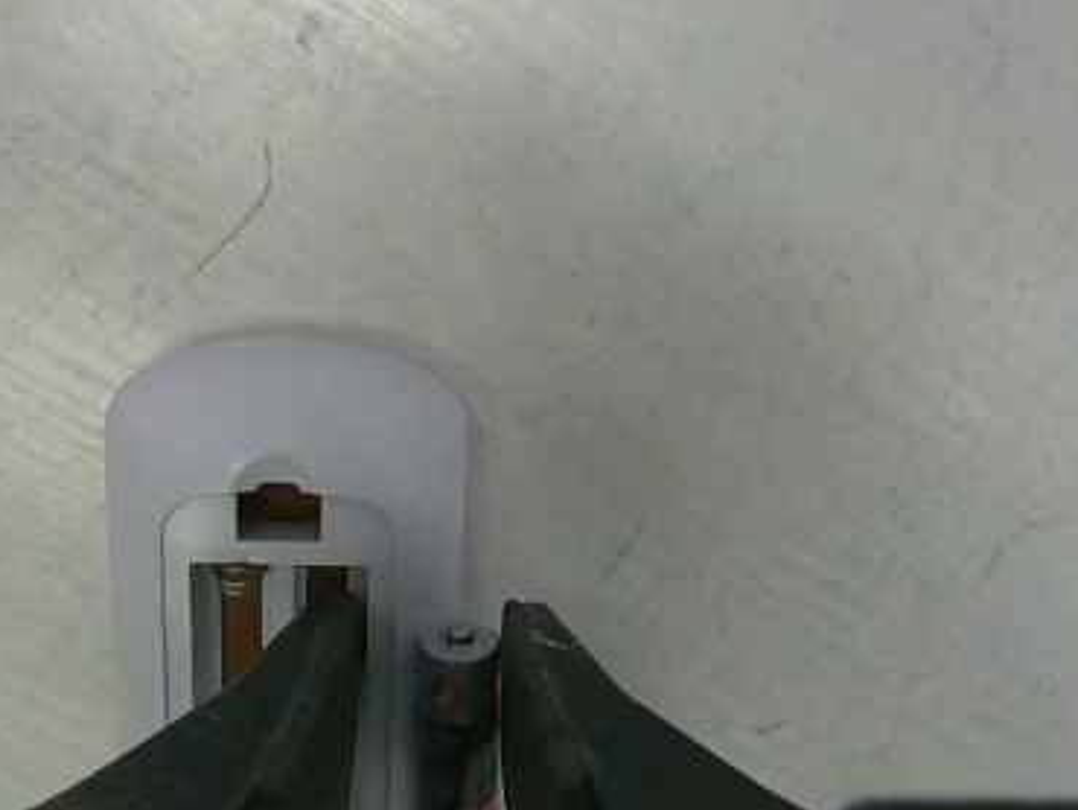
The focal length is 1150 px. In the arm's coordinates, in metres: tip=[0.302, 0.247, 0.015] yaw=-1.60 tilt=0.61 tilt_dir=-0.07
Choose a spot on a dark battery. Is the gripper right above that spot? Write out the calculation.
Dark battery: at (458, 659)
Going straight down, the gripper lands at: (426, 627)
Gap right in the image ~ 0.003 m
Gap up in the image ~ -0.001 m
Image right, in the arm's axes = (cos(yaw), sin(yaw)) = (cos(-1.60), sin(-1.60)) = (-0.029, -1.000)
Image up, in the arm's axes = (-sin(yaw), cos(yaw)) = (1.000, -0.029)
Move = gap right * image right + gap up * image up = 0.003 * (-0.029, -1.000) + (-0.001) * (1.000, -0.029) = (-0.001, -0.003) m
Target = tip + move = (0.302, 0.247) + (-0.001, -0.003) = (0.301, 0.244) m
Length of the move = sqrt((-0.001)**2 + (-0.003)**2) = 0.003 m
Lined up (within 0.02 m)? 0.003 < 0.02, so yes
